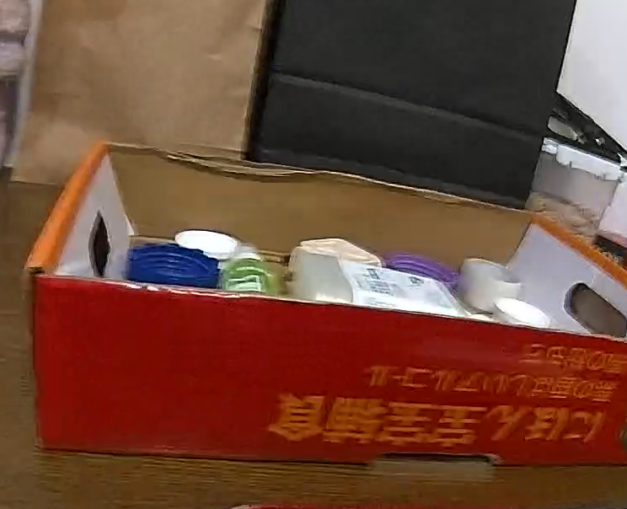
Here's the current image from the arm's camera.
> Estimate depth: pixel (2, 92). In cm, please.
It's roughly 50.7 cm from the lens.
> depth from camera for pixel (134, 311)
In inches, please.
About 7.7 in.
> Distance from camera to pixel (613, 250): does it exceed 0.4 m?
yes
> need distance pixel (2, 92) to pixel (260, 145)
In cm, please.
Just about 24.1 cm.
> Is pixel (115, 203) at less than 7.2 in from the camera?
no
